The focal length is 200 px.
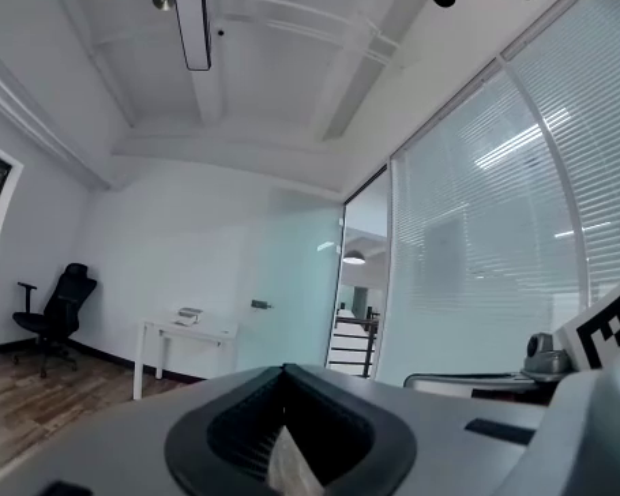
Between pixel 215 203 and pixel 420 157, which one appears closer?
pixel 420 157

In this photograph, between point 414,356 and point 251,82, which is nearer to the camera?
point 414,356

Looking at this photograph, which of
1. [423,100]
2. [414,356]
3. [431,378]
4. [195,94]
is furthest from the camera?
[195,94]

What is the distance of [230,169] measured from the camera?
7.481 ft

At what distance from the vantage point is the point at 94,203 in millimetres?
1702

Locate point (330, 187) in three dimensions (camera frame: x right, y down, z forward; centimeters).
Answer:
(27.5, -79.6, 268.9)

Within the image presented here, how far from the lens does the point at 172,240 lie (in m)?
1.930

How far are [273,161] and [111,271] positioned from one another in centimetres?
238.9

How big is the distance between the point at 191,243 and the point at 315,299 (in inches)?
58.44

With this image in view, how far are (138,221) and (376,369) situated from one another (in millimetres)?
2734

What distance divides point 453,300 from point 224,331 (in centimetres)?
160.4

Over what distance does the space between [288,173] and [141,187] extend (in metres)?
1.830

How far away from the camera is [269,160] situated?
257.2cm

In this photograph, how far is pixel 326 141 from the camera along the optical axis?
9.532 feet

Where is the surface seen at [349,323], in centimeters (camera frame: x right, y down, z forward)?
(50.8, 93.2, 246.0)

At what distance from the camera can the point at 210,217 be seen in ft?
6.889

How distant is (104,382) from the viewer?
1.052 meters

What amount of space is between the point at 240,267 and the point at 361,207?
169.0cm

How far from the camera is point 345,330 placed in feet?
8.440

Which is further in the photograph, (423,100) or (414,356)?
(423,100)

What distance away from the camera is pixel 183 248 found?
194.8 centimetres

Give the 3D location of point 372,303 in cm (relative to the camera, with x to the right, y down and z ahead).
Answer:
(90.1, 76.9, 283.6)

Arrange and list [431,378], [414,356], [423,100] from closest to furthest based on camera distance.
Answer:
[431,378]
[414,356]
[423,100]
